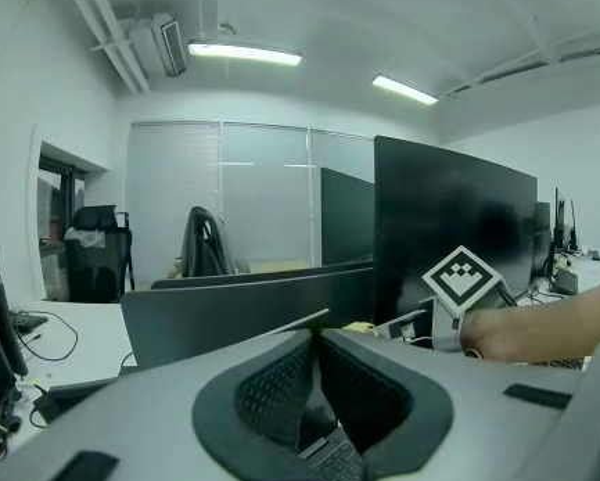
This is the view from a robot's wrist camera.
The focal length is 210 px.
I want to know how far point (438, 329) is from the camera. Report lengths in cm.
17.5 cm.
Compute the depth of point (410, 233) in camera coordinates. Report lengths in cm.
28.9 cm.
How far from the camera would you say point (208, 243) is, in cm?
106.1 cm.
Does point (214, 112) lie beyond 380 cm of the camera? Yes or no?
No.
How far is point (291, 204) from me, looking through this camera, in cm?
279.3 cm.
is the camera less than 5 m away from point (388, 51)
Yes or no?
Yes.
